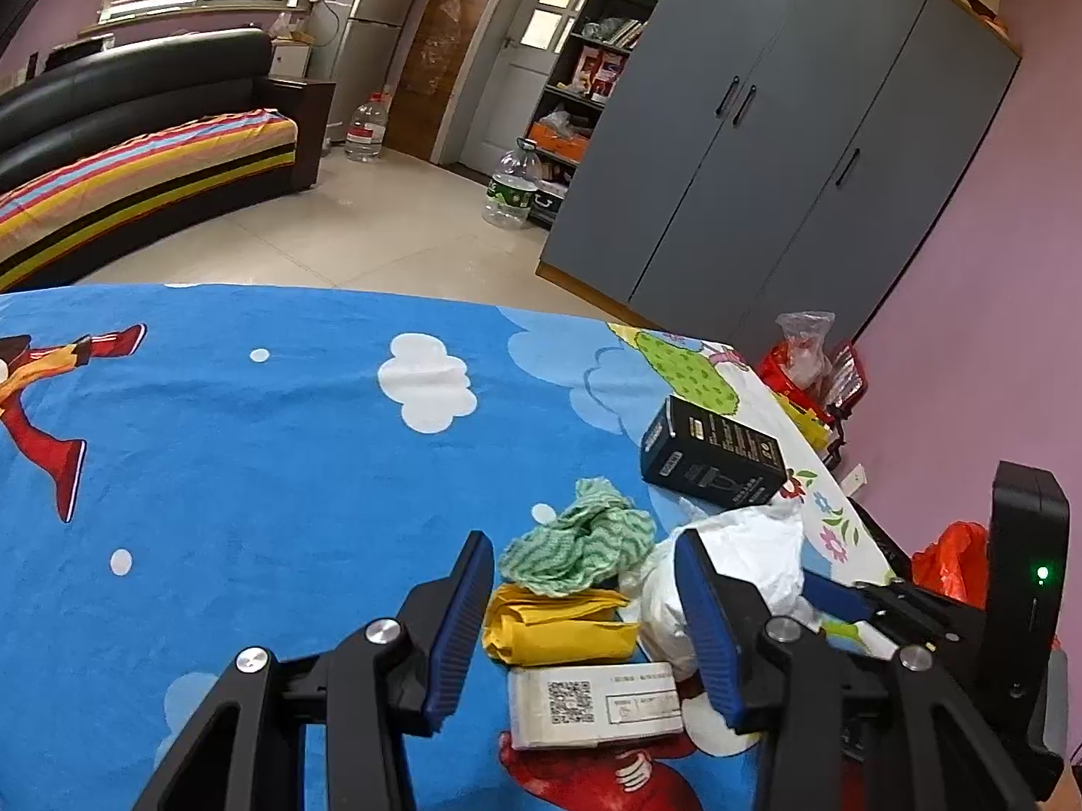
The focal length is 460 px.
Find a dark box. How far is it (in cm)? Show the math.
Pixel: (694, 451)
Opposite edges: (698, 497), (731, 419)
Apparent size = sqrt((731 - 698)^2 + (497 - 419)^2) = 85 px
Real size: about 5.2 cm
Distance from the camera = focal length * real size / apparent size = 460 * 5.2 / 85 = 28.1 cm
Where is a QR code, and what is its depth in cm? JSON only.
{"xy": [569, 696], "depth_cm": 15.0}
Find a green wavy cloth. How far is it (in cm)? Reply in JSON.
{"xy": [602, 536], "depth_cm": 18.8}
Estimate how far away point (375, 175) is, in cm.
210.5
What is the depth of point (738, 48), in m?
1.079
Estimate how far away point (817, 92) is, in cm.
107.5
